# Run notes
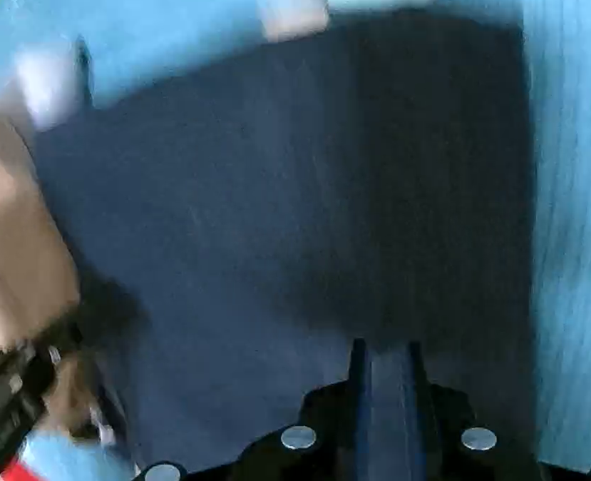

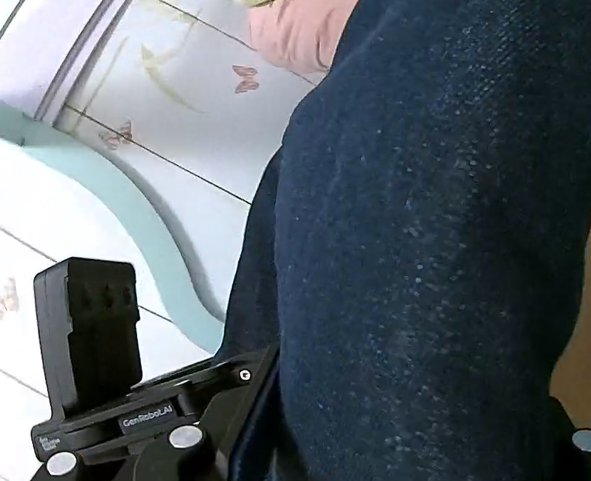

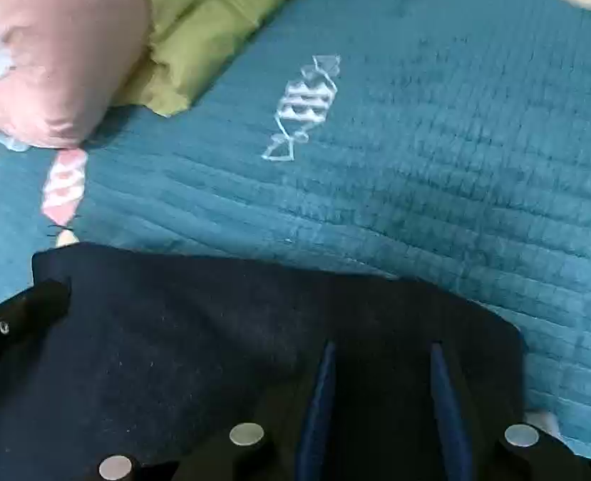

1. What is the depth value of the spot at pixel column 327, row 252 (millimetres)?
271 mm
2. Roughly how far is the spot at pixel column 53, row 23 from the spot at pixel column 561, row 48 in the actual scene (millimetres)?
379 mm
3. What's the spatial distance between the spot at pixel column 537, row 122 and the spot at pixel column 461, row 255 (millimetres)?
105 mm
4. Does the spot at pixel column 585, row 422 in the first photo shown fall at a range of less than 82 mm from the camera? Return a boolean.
False
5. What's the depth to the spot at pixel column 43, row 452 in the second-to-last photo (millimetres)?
143 mm
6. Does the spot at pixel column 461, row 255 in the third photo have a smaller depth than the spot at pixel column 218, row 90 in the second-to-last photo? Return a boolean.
True
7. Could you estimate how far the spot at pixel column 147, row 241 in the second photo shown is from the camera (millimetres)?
1170 mm
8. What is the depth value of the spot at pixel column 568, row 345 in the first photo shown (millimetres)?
158 mm
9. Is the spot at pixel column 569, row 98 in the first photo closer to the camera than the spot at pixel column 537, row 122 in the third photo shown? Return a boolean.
True
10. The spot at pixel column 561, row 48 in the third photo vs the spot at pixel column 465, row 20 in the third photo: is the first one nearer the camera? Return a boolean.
True
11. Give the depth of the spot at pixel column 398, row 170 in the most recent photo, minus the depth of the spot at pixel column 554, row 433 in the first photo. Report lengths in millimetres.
108 mm
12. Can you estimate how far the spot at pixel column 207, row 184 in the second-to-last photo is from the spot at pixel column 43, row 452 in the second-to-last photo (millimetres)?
1108 mm
